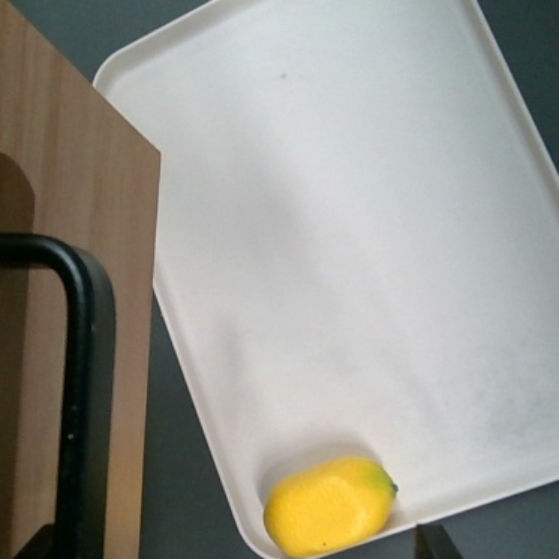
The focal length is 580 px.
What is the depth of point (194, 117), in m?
0.41
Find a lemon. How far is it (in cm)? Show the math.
Position in the image: (330, 507)
Opposite edges: (267, 531), (391, 482)
Span in pixels = √((391 − 267)² + (531 − 482)²) = 133 px
Actual span ≈ 8.1 cm
Depth = focal length × actual span / span in pixels = 580 × 8.1 / 133 = 35.3 cm
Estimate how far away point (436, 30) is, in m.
0.38
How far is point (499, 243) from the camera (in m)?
0.36
